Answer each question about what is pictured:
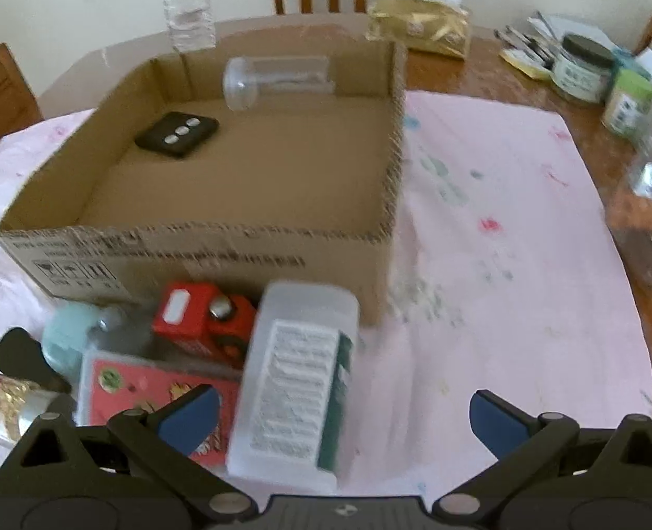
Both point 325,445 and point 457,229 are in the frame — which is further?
point 457,229

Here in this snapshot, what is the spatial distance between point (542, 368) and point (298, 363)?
14.7 centimetres

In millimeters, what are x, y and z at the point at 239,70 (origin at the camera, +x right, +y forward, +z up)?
(-76, 304, 170)

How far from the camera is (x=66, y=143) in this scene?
0.246 metres

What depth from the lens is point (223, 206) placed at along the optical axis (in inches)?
10.42

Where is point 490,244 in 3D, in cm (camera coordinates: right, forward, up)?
(11.2, 25.0, 1.6)

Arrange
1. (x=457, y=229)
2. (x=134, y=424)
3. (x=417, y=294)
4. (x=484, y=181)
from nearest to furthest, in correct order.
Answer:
(x=134, y=424)
(x=417, y=294)
(x=457, y=229)
(x=484, y=181)

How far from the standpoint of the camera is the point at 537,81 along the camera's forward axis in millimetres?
407

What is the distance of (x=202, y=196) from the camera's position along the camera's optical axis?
0.273 meters

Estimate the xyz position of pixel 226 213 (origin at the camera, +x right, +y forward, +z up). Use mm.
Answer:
(-68, 260, 36)

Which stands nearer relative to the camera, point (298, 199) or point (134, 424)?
point (134, 424)

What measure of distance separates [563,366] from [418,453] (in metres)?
0.103

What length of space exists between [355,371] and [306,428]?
0.254 feet

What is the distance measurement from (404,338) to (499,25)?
129.4 cm

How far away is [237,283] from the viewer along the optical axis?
18.9 cm

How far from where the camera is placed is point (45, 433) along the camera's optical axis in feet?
0.219

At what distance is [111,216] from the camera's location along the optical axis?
10.66 inches

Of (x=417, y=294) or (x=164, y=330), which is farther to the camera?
(x=417, y=294)

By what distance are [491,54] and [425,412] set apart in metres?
0.492

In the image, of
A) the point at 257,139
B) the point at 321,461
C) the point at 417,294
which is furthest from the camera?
the point at 257,139

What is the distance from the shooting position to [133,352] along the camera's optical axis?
0.176 meters

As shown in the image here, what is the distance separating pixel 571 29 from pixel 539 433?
1285 millimetres

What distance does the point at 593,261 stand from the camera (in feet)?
0.777
